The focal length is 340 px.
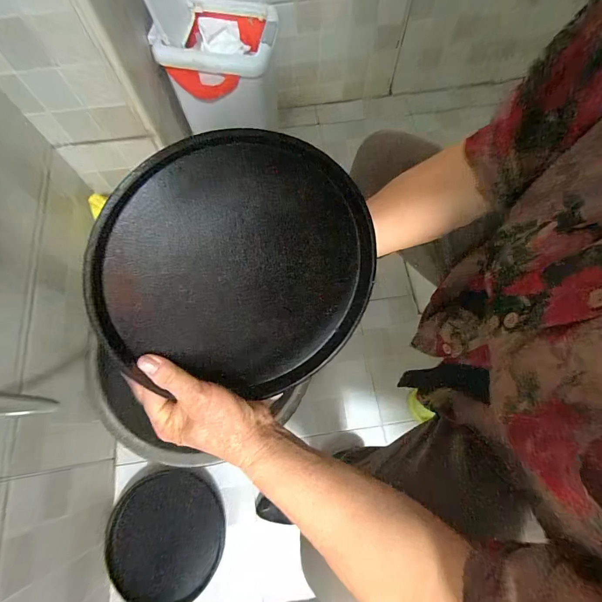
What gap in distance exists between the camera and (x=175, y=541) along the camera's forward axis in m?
0.705

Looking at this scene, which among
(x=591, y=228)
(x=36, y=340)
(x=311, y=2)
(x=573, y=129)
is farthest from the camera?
(x=311, y=2)

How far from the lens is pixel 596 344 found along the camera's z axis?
20.5cm

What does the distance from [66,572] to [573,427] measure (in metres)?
0.768

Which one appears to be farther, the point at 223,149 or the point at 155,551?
the point at 155,551

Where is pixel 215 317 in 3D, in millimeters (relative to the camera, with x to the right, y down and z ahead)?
(-80, 16, 322)

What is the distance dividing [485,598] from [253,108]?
1163 millimetres

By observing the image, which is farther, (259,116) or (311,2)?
(259,116)

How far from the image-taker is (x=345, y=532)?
25.5 cm

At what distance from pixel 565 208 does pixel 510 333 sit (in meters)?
0.097

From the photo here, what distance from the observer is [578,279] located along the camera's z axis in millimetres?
223

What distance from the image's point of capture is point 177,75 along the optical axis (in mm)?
737

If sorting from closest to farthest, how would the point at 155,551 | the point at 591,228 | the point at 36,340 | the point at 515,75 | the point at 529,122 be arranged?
the point at 591,228, the point at 529,122, the point at 36,340, the point at 155,551, the point at 515,75

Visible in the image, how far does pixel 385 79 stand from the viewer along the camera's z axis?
3.439 ft

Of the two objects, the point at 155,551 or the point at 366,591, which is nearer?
the point at 366,591

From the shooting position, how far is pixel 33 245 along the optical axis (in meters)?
0.581

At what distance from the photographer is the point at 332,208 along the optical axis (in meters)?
0.295

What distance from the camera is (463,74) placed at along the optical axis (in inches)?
41.37

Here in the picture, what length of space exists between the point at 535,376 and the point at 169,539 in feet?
2.527

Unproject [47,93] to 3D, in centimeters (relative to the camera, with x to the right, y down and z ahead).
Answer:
(-43.4, -35.6, 59.0)

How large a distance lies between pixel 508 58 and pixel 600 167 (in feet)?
3.599

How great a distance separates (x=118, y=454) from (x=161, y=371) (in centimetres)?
62.0

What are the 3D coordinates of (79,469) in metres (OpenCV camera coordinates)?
(-0.413, 0.315, 0.643)
